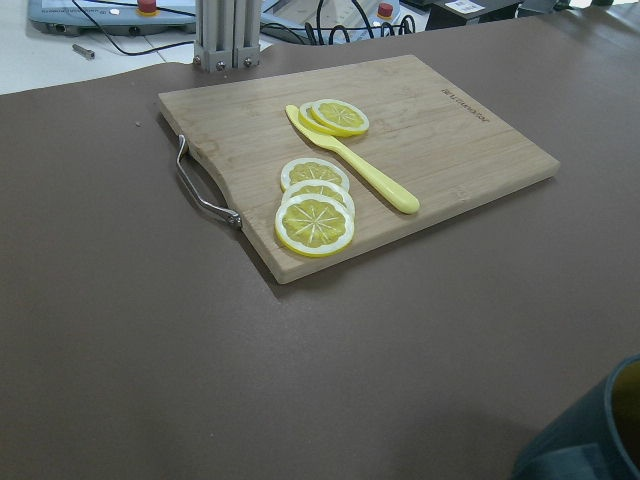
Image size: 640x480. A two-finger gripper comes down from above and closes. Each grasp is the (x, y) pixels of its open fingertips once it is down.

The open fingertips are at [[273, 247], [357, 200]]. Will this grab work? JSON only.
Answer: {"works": true}

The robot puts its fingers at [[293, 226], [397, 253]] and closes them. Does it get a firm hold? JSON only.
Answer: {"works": false, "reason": "finger_hits_object"}

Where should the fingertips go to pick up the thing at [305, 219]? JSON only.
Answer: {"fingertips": [[264, 209], [367, 230]]}

